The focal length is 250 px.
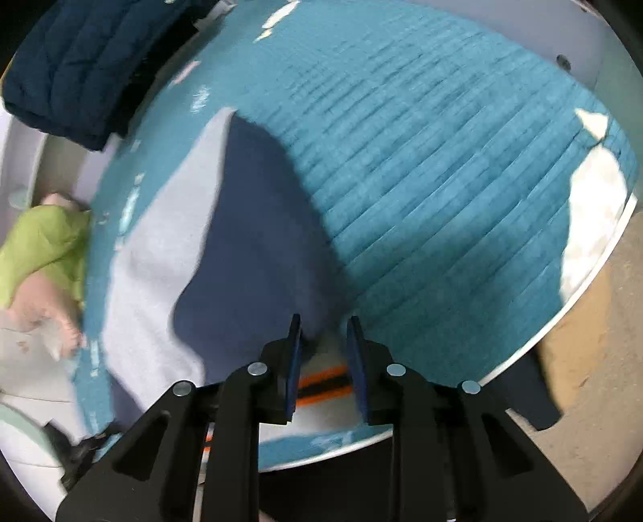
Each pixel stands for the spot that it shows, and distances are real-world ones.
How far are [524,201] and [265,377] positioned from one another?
0.559 ft

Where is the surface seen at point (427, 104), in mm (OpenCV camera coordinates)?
(81, -123, 152)

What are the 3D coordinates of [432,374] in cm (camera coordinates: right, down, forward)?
(6.5, 6.6, 12.9)

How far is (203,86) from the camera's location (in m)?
0.355

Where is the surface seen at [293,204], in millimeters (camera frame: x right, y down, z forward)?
(-22, -44, 183)

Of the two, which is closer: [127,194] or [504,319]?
[504,319]

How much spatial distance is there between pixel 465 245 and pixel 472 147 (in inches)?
2.78

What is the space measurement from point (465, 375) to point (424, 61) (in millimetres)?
254

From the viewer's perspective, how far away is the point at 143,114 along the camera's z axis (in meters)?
0.606

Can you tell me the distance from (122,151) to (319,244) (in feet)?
3.099

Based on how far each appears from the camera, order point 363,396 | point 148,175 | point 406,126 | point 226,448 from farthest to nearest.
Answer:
point 148,175 → point 406,126 → point 363,396 → point 226,448

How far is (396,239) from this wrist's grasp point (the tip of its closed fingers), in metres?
0.072

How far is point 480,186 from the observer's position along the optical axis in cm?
13.1

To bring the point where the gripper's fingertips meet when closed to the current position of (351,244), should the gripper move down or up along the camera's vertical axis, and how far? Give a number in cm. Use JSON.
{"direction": "up", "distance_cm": 4.9}

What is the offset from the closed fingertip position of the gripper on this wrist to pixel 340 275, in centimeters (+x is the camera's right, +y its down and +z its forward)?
(1.1, -2.8, 3.6)

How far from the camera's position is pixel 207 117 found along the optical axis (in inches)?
11.59

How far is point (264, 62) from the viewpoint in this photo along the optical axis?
259mm

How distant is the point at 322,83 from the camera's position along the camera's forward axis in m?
0.198

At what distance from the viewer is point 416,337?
0.137 meters

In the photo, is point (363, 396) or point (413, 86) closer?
point (363, 396)

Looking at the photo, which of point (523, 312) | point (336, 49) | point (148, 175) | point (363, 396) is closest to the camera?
point (363, 396)

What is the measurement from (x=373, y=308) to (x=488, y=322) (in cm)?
7.3

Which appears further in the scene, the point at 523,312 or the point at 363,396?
the point at 523,312

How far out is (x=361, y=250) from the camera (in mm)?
161

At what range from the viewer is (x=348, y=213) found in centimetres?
16.7

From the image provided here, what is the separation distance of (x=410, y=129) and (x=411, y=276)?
0.344 feet

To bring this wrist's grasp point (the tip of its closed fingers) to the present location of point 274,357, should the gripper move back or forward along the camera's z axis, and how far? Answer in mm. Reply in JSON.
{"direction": "back", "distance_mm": 42}
